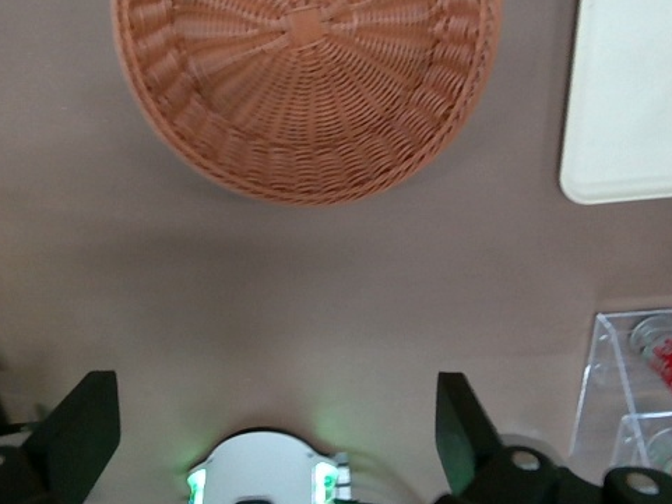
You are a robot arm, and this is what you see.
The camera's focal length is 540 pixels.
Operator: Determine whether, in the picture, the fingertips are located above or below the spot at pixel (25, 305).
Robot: In the picture, the fingertips are below the spot at pixel (25, 305).
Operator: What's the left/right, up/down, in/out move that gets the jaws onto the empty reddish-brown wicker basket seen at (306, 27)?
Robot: Move 0.0 inches to the right, 6.0 inches up and 12.4 inches forward.
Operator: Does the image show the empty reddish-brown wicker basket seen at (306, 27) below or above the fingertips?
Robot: The empty reddish-brown wicker basket seen at (306, 27) appears above the fingertips in the image.
